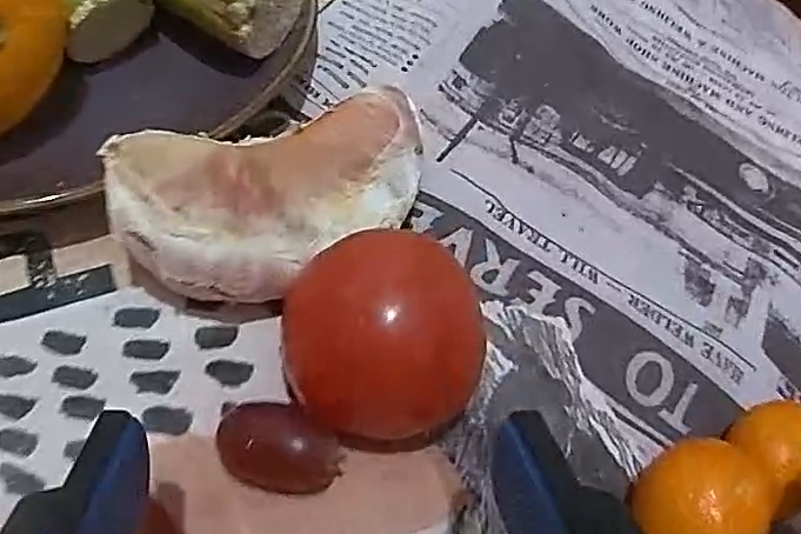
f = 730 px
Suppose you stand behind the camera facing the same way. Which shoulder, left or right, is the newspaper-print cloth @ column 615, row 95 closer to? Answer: right
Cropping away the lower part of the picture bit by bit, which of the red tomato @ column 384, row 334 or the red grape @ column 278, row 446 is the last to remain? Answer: the red tomato
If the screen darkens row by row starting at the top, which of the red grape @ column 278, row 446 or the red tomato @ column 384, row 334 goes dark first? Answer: the red tomato
